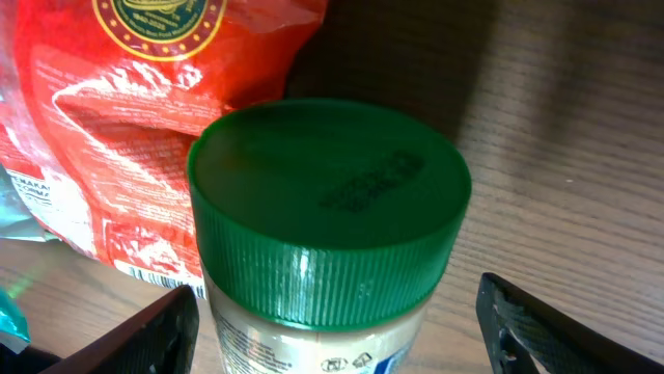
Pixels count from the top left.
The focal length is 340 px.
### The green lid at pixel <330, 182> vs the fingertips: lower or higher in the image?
In the image, the green lid at pixel <330, 182> appears higher than the fingertips.

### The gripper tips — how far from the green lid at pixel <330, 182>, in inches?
Right now, the green lid at pixel <330, 182> is 1.7in from the gripper tips.

